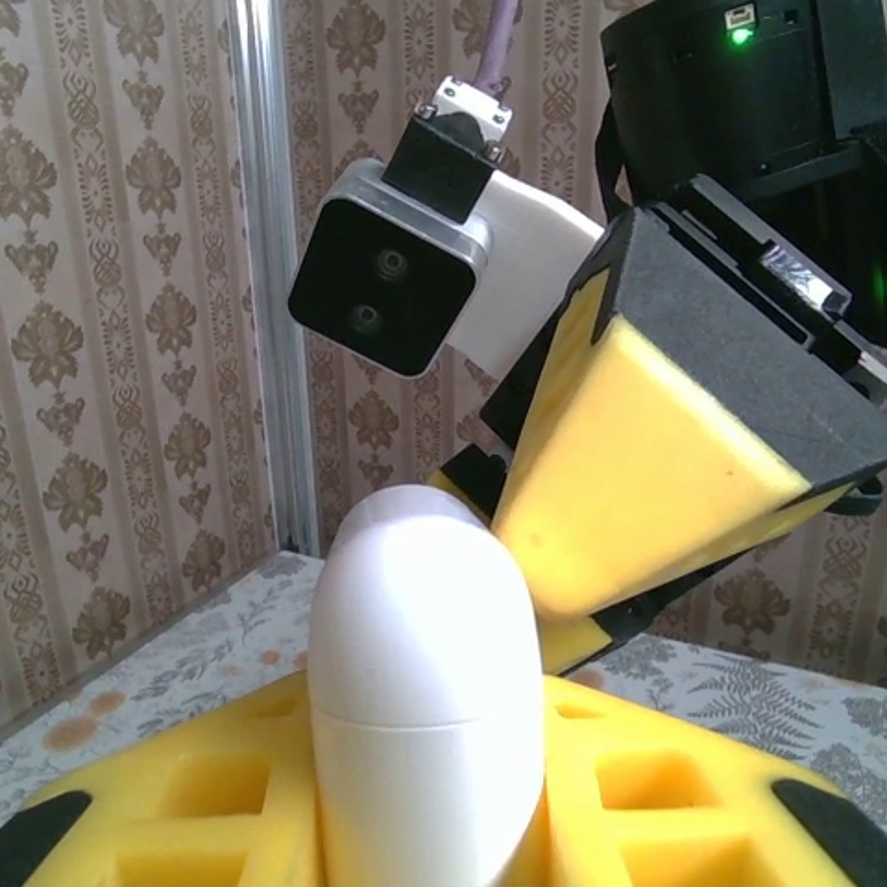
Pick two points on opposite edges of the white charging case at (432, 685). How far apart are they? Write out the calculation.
Real size ≈ 2.1 cm
Endpoints: (309, 685), (542, 685)
Size in pixels = 542 − 309 = 233 px
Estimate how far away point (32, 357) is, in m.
0.599
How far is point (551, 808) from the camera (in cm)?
6.2
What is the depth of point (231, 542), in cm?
85.4
